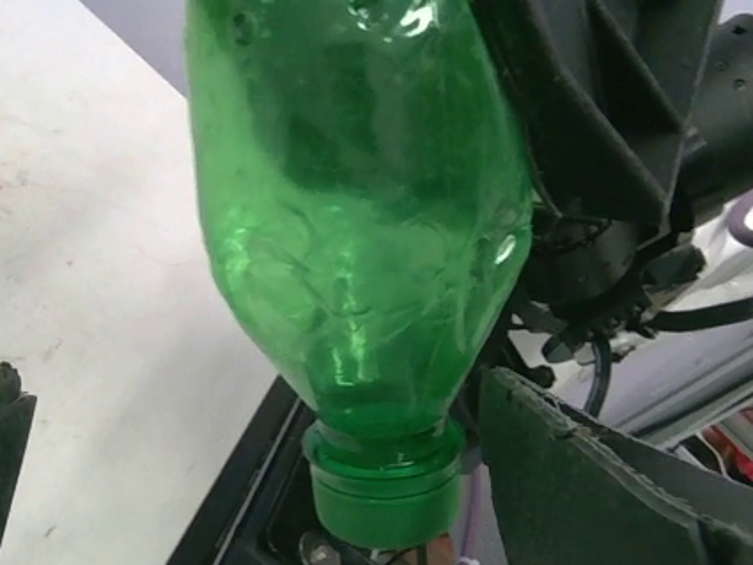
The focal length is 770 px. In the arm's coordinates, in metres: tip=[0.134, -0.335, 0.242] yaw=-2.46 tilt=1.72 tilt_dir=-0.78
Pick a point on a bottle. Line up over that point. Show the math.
Bottle: at (364, 186)
Spot straight below the gripper: (247, 380)
Offset right in the picture ≈ -0.013 m (measured parallel to the ground, though from here the point appears right of the landing spot)
Offset up in the picture ≈ -0.004 m
Picture right, in the arm's axes = (cos(yaw), sin(yaw)) = (cos(-2.46), sin(-2.46)) = (-0.777, -0.630)
Picture up, in the arm's axes = (-sin(yaw), cos(yaw)) = (0.630, -0.777)
Move = offset right × picture right + offset up × picture up = -0.013 × (-0.777, -0.630) + (-0.004) × (0.630, -0.777) = (0.008, 0.011) m
Goal = tip + move = (0.134, -0.335) + (0.008, 0.011) = (0.142, -0.324) m
Length of the move = √(0.008² + 0.011²) = 0.014 m
Lined up before the move (within 0.02 m)? 0.014 < 0.02, so yes
